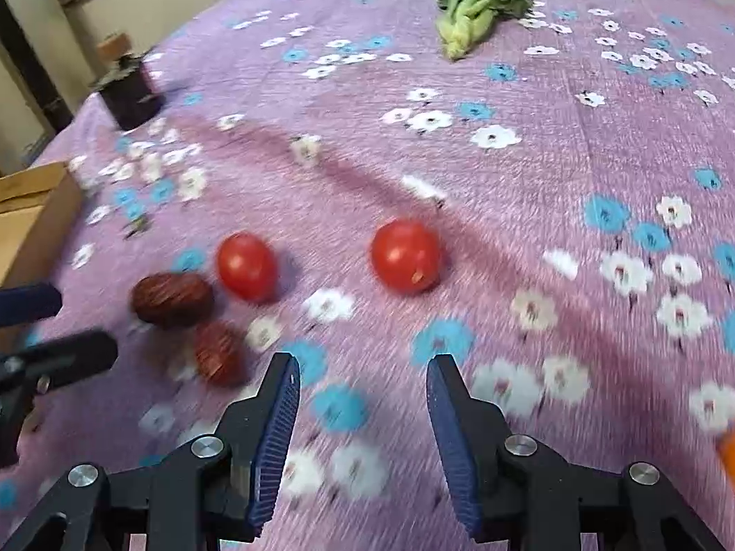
the red tomato located at [405, 248] observed depth ... 17 cm.
the red tomato located at [405, 248] est. width ... 3 cm.
